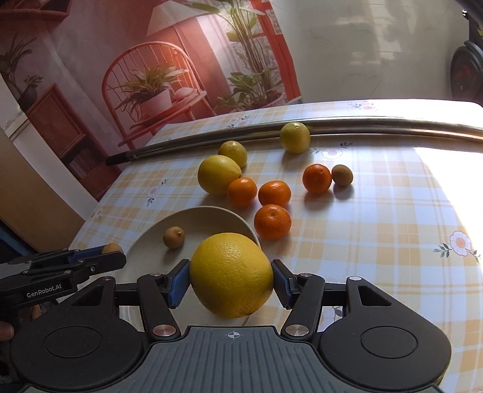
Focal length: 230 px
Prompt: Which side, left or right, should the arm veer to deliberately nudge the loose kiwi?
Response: Right

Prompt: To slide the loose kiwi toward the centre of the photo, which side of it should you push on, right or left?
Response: Right

